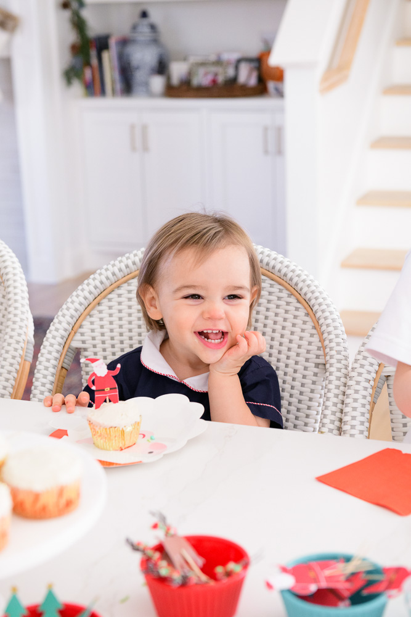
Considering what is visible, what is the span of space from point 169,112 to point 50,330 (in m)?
3.11

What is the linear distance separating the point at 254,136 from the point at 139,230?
95 centimetres

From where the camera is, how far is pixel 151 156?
14.5 ft

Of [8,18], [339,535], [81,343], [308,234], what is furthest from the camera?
[8,18]

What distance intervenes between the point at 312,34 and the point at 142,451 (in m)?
2.03

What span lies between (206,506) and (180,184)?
370cm

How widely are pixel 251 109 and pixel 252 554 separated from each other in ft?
11.9

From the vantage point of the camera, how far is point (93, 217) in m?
4.66

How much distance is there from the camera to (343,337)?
1292 mm

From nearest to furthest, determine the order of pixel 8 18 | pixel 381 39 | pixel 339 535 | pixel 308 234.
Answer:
pixel 339 535 → pixel 308 234 → pixel 381 39 → pixel 8 18

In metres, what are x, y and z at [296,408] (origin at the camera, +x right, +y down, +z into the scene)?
(0.17, 0.19, 1.37)

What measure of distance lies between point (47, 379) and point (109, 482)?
0.52m

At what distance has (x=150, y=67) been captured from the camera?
173 inches

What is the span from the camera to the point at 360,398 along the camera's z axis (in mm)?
1203

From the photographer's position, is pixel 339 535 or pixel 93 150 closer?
pixel 339 535

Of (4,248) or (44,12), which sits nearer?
(4,248)

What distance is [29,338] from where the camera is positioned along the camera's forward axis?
1453 millimetres

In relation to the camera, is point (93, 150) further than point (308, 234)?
Yes

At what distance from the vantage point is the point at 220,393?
127cm

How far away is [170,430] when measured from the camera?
105 cm

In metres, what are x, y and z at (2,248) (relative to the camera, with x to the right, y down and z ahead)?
(-0.42, -0.13, 1.52)

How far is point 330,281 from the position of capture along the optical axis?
9.62 ft

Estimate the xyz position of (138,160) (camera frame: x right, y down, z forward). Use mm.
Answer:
(-410, -901, 4449)
